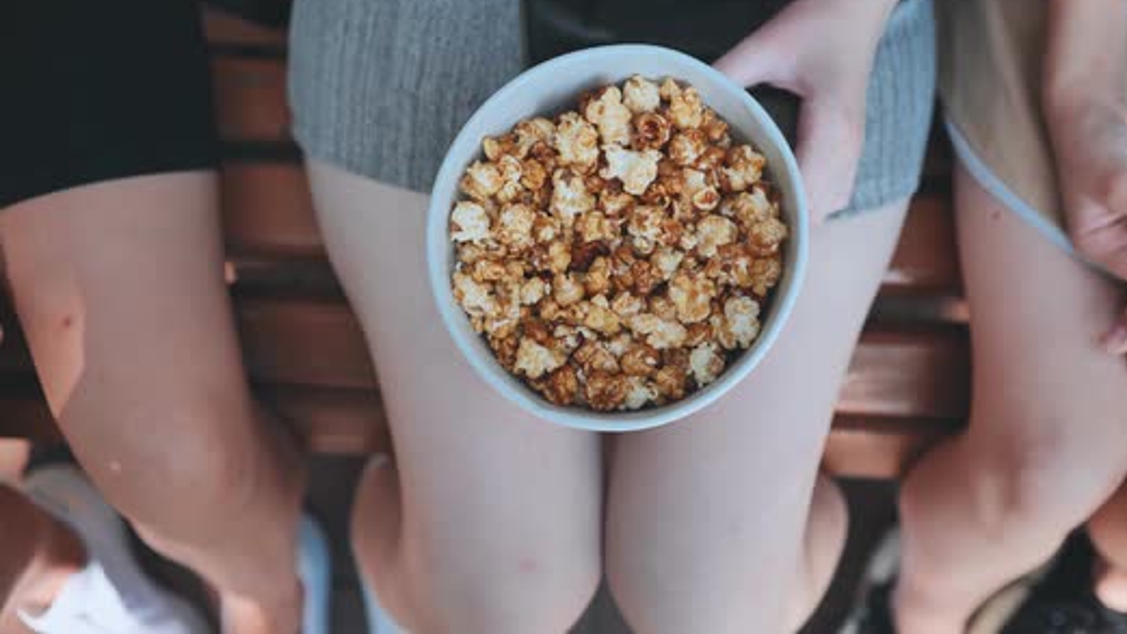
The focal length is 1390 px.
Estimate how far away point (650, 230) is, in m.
0.67
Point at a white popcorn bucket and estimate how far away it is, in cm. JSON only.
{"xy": [561, 98], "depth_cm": 68.4}
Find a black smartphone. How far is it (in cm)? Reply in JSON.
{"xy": [663, 14], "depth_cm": 71.5}
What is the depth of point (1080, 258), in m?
0.81
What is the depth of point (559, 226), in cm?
67.7
